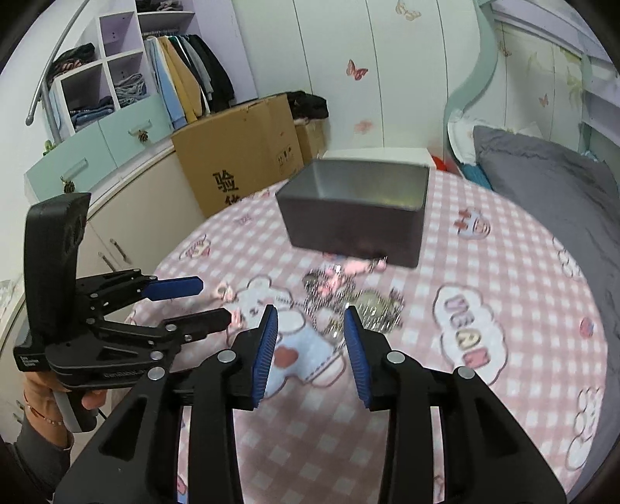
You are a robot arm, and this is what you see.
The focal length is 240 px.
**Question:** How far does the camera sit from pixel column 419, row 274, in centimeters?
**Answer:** 20.5 centimeters

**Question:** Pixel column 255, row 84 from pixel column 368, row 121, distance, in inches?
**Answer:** 28.7 inches

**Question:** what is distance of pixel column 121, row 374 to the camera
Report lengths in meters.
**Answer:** 0.085 meters

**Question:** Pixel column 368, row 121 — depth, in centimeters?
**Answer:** 121.5 centimeters

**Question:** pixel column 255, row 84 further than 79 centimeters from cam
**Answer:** yep

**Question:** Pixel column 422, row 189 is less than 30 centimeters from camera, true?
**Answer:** yep

